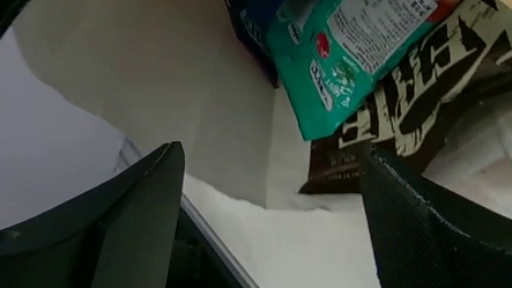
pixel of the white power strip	not in view
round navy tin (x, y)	can't see any round navy tin
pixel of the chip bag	(449, 102)
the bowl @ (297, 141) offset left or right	no bowl visible
